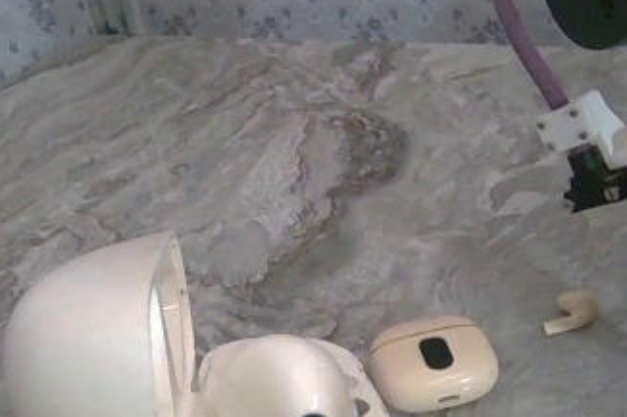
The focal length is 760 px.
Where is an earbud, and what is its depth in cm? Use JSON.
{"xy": [277, 398], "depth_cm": 6.6}
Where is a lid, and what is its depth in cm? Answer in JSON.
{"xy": [102, 331], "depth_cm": 6.7}
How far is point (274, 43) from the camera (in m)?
0.698
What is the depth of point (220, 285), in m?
0.423
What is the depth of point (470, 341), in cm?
32.9
